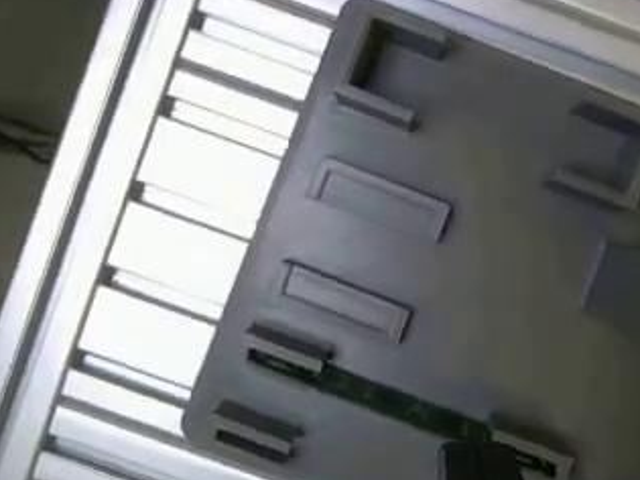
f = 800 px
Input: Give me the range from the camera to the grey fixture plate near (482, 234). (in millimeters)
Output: 339 mm
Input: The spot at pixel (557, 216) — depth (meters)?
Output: 0.335 m
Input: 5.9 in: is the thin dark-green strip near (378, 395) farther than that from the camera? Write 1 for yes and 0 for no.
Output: 1
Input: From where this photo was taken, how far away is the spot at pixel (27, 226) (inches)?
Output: 49.3 in
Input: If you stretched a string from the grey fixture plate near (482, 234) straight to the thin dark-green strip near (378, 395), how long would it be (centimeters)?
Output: 8.1 cm
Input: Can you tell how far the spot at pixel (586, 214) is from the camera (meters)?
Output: 0.334 m
